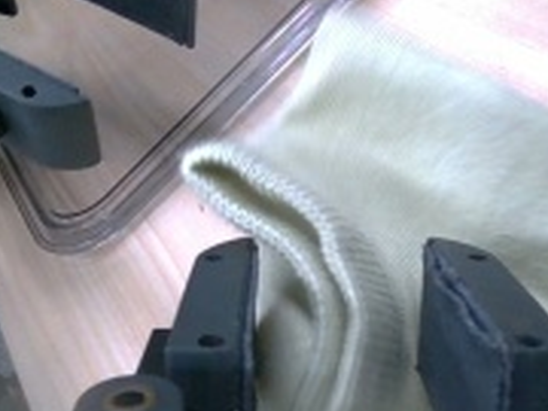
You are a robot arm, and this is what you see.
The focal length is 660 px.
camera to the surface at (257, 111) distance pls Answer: 8.4 inches
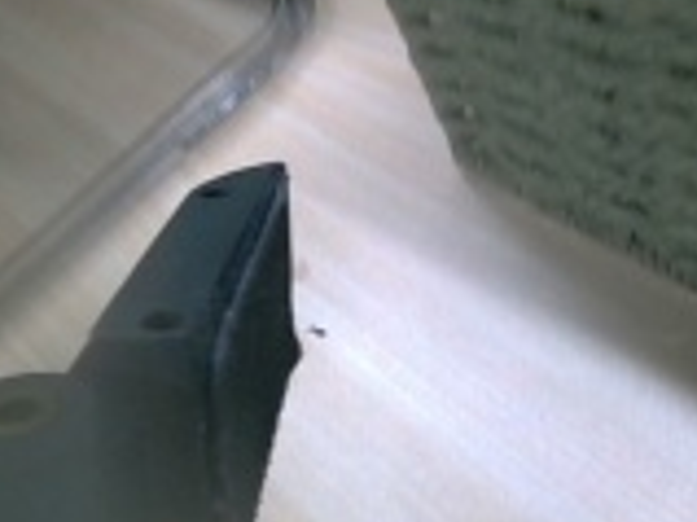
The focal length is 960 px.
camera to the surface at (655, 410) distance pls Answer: 7.9 inches
